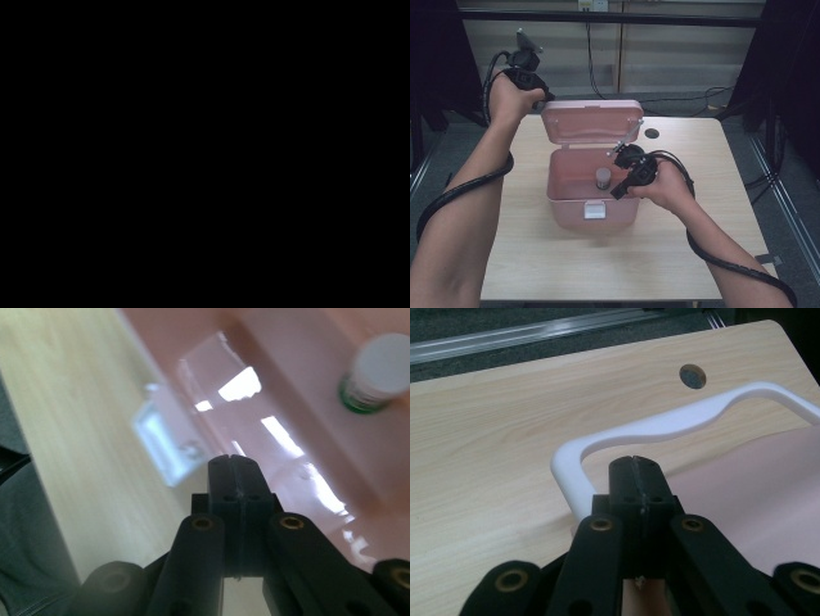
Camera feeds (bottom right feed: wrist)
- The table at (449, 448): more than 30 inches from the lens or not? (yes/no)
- no
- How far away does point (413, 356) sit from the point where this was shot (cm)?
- 103.7 centimeters
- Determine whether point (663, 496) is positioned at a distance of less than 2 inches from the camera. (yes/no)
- no
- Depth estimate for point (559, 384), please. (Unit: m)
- 0.409 meters
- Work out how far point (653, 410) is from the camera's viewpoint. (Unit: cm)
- 43.3 centimeters
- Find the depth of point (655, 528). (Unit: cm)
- 8.2 centimeters
